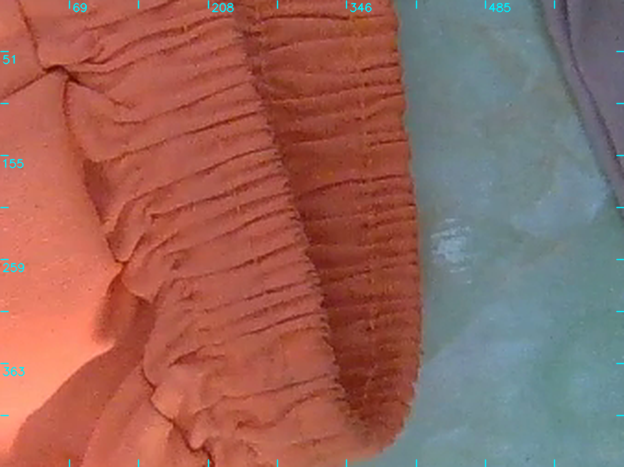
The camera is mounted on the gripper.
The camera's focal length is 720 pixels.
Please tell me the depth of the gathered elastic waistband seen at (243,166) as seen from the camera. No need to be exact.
135 mm
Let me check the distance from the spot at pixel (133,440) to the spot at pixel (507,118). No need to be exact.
103 mm
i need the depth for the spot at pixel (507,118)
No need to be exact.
159 mm
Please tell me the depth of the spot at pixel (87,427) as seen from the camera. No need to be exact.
145 mm
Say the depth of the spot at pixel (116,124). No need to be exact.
135 mm
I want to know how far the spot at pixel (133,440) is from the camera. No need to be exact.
138 mm
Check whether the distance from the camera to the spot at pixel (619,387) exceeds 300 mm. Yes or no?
no
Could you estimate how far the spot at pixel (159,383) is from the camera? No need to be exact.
138 mm
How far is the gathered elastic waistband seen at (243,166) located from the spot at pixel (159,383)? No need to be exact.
45 mm
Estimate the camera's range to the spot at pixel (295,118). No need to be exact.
148 mm
